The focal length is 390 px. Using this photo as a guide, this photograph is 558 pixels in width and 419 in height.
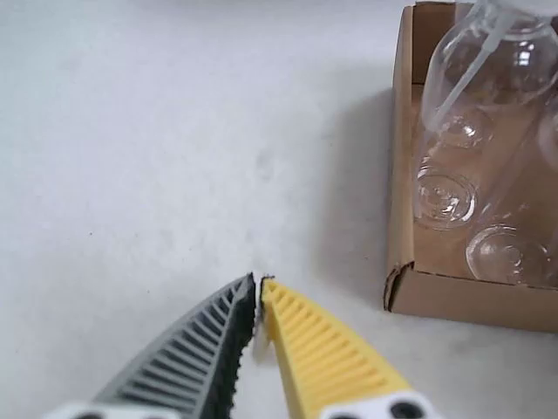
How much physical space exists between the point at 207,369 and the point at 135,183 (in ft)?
0.565

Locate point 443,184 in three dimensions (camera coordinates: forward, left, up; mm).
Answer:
(205, -85, 14)

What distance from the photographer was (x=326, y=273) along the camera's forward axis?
192 mm

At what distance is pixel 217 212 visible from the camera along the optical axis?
219 mm

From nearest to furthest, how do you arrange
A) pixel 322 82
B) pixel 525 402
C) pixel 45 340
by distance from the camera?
pixel 525 402
pixel 45 340
pixel 322 82

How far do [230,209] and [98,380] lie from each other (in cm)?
10.4

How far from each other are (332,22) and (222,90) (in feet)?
0.318

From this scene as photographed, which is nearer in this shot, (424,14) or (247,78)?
(424,14)

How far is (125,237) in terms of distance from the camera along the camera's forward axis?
0.722ft

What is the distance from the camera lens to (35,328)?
0.201m

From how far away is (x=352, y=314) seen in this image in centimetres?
18.2

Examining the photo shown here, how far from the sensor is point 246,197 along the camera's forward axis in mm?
221

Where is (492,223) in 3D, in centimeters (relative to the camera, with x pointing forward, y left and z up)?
(19.3, -10.3, -0.6)

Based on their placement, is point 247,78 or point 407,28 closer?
point 407,28

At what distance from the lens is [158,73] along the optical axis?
0.287 metres

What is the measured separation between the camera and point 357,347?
0.099 metres

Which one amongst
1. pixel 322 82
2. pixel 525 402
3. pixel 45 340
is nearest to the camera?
pixel 525 402

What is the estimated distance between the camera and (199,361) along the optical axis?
95mm

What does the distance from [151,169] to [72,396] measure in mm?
127

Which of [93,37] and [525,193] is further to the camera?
[93,37]

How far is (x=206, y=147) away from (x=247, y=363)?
131mm

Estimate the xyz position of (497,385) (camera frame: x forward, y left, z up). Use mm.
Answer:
(159, -87, -70)
